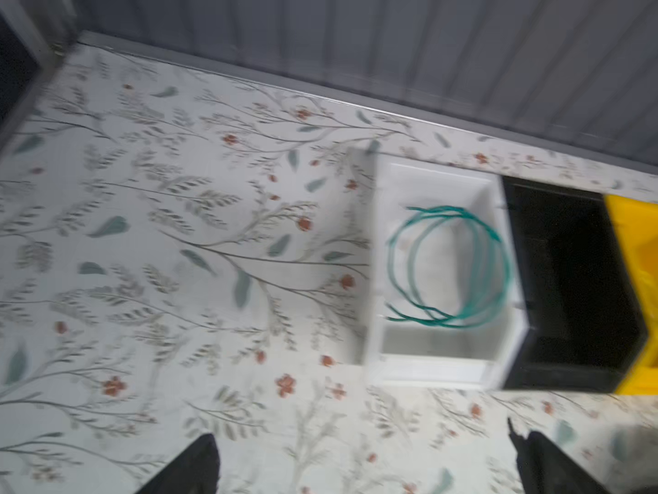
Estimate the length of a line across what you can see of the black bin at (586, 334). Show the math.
Physical size ≈ 18.1 cm
Edge pixels: (574, 189), (575, 390)
Size in pixels = sqrt((575 - 574)^2 + (390 - 189)^2) = 201 px
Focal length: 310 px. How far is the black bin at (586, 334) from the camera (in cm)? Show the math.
Depth = focal length * physical size / size in pixels = 310 * 18.1 / 201 = 27.9 cm
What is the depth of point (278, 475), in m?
0.237
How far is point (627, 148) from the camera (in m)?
0.501
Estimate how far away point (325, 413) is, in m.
0.259
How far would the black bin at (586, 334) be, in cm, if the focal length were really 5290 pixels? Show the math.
Depth = focal length * physical size / size in pixels = 5290 * 18.1 / 201 = 476.4 cm
